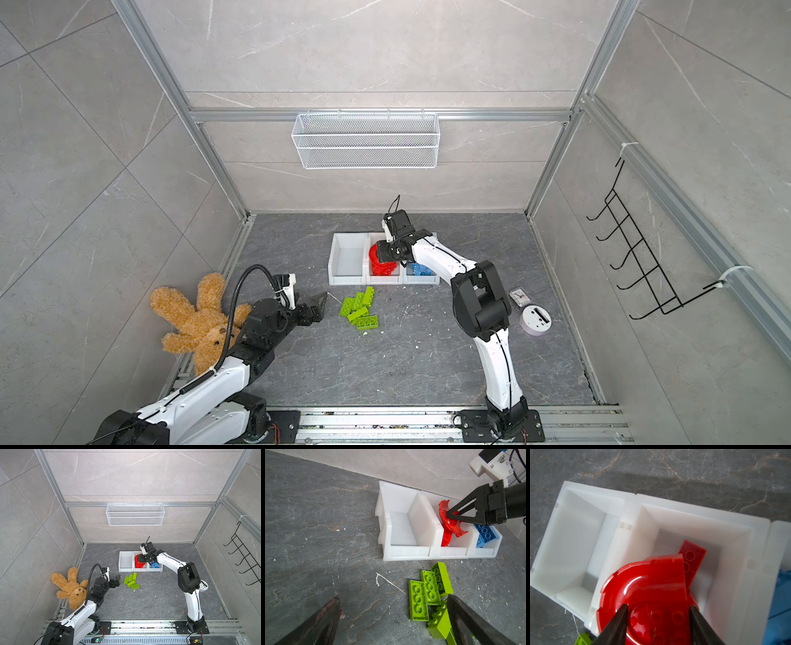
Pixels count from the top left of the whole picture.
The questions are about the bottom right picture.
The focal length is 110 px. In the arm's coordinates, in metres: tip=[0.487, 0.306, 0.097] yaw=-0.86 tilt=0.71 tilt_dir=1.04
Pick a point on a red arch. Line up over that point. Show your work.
Red arch: at (644, 581)
Going straight down, the gripper lands at: (657, 609)
Offset right in the picture ≈ -0.007 m
Offset up in the picture ≈ 0.023 m
Picture right, in the arm's axes = (cos(yaw), sin(yaw)) = (cos(-0.86), sin(-0.86)) = (0.652, -0.758)
Picture up, in the arm's axes = (-sin(yaw), cos(yaw)) = (0.758, 0.652)
Move = offset right * picture right + offset up * picture up = -0.007 * (0.652, -0.758) + 0.023 * (0.758, 0.652) = (0.013, 0.020) m
Goal = tip + move = (0.487, 0.306) + (0.013, 0.020) = (0.500, 0.326) m
Length of the move = sqrt(0.013^2 + 0.020^2) = 0.024 m
Lined up to begin with (within 0.02 m)? 0.024 >= 0.02, so no
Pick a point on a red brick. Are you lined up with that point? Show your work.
Red brick: at (693, 554)
Going straight down, the gripper lands at: (657, 609)
Offset right in the picture ≈ 0.034 m
Offset up in the picture ≈ 0.050 m
Picture right, in the arm's axes = (cos(yaw), sin(yaw)) = (cos(-0.86), sin(-0.86)) = (0.652, -0.758)
Picture up, in the arm's axes = (-sin(yaw), cos(yaw)) = (0.758, 0.652)
Move = offset right * picture right + offset up * picture up = 0.034 * (0.652, -0.758) + 0.050 * (0.758, 0.652) = (0.060, 0.007) m
Goal = tip + move = (0.487, 0.306) + (0.060, 0.007) = (0.547, 0.313) m
Length of the move = sqrt(0.060^2 + 0.007^2) = 0.060 m
Lined up (within 0.02 m)? 0.060 >= 0.02, so no
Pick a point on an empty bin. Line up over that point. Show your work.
Empty bin: at (576, 537)
Going straight down, the gripper lands at: (657, 609)
Offset right in the picture ≈ -0.150 m
Offset up in the picture ≈ 0.082 m
Picture right, in the arm's axes = (cos(yaw), sin(yaw)) = (cos(-0.86), sin(-0.86)) = (0.652, -0.758)
Picture up, in the arm's axes = (-sin(yaw), cos(yaw)) = (0.758, 0.652)
Move = offset right * picture right + offset up * picture up = -0.150 * (0.652, -0.758) + 0.082 * (0.758, 0.652) = (-0.036, 0.167) m
Goal = tip + move = (0.487, 0.306) + (-0.036, 0.167) = (0.451, 0.473) m
Length of the move = sqrt((-0.036)^2 + 0.167^2) = 0.171 m
Lined up to begin with (within 0.02 m)? 0.171 >= 0.02, so no
